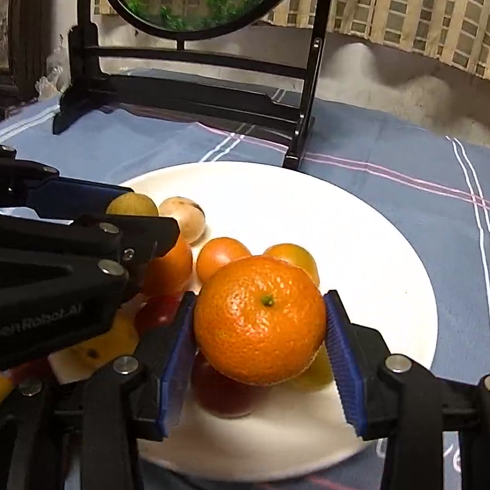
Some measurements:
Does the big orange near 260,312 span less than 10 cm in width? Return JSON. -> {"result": true}
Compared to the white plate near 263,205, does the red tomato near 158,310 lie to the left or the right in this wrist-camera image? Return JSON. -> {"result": "left"}
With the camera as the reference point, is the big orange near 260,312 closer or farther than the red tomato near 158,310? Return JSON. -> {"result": "closer"}
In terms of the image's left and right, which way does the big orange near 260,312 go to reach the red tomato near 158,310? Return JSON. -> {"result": "left"}
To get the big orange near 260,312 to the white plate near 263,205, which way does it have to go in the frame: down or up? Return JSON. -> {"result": "up"}
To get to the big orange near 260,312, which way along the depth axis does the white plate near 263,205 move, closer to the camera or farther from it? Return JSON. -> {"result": "closer"}
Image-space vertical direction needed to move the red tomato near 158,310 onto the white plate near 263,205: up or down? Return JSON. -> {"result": "up"}
